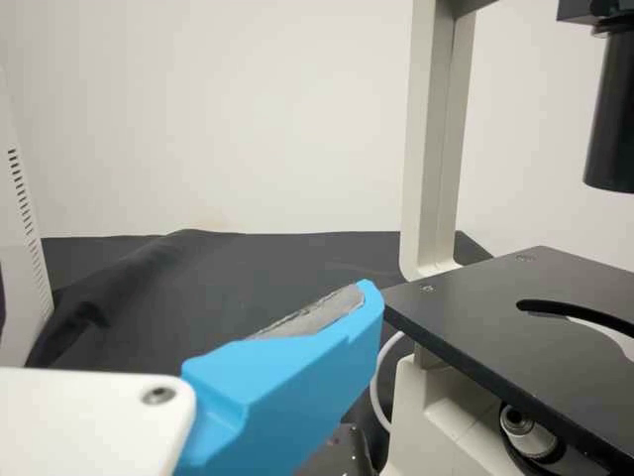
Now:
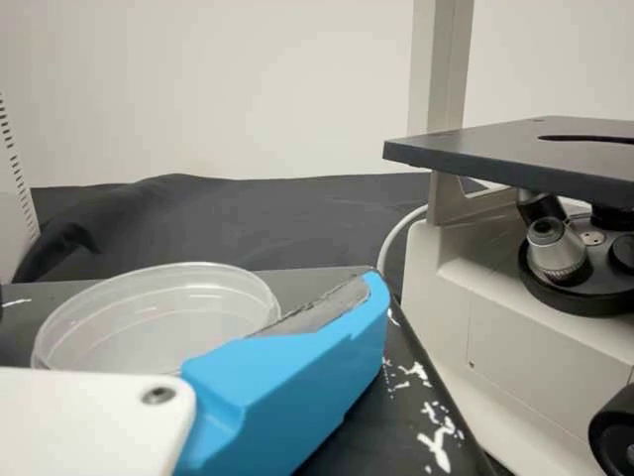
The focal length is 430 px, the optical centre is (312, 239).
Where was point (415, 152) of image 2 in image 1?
[399, 321]
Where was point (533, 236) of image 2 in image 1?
[506, 423]
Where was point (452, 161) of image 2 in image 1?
[430, 343]
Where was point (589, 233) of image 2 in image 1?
hidden
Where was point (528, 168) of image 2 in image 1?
[494, 376]
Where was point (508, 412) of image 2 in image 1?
out of view
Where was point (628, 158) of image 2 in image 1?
[586, 372]
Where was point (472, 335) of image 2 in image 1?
out of view
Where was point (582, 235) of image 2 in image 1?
hidden
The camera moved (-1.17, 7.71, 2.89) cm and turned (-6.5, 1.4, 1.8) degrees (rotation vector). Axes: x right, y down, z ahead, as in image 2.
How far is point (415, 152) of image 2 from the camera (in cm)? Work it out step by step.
Same point in image 1: (399, 321)
Lens distortion: small
Without the rotation = (399, 321) rotated by (6.5, -1.4, -1.8) degrees = (389, 269)
Parallax in y = 269 - 152 = 117 px
Pixels from centre = 269 - 239 = 30 px
Depth = (focal length * move down - pixels from centre * move ahead) / parallax = (430 * 7.71 - 30 * 2.89) / 117 = (3315.3 - 86.7) / 117 = 3228.6 / 117 = 27.6 cm
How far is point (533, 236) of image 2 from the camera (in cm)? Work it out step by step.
Same point in image 1: (506, 423)
Lens distortion: small
Without the rotation = (506, 423) rotated by (6.5, -1.4, -1.8) degrees = (491, 361)
Parallax in y = 361 - 236 = 125 px
Pixels from centre = 361 - 239 = 122 px
Depth = (focal length * move down - pixels from centre * move ahead) / parallax = (430 * 7.71 - 122 * 2.89) / 125 = (3315.3 - 352.58) / 125 = 2962.72 / 125 = 23.7 cm
